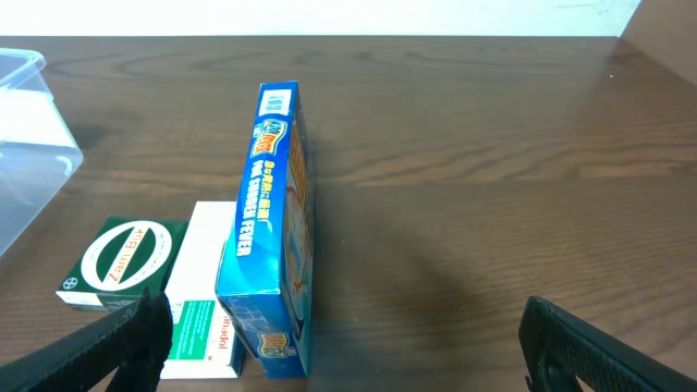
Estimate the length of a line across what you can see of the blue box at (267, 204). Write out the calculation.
Physical size ≈ 17.8 cm
Edge pixels: (262, 362), (271, 83)
Size in pixels = √((271 - 262)² + (362 - 83)²) = 279 px
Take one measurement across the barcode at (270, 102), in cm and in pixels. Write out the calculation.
Physical size ≈ 1.9 cm
Edge pixels: (260, 102), (290, 102)
Size in pixels = 290 - 260 = 30 px
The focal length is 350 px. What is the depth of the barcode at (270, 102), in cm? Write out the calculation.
Distance from the camera = focal length · physical size / size in pixels = 350 · 1.9 / 30 = 22.2 cm
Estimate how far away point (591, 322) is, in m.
0.239
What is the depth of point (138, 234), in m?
0.247
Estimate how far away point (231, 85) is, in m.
0.443
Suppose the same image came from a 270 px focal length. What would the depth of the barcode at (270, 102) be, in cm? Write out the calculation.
Distance from the camera = focal length · physical size / size in pixels = 270 · 1.9 / 30 = 17.1 cm
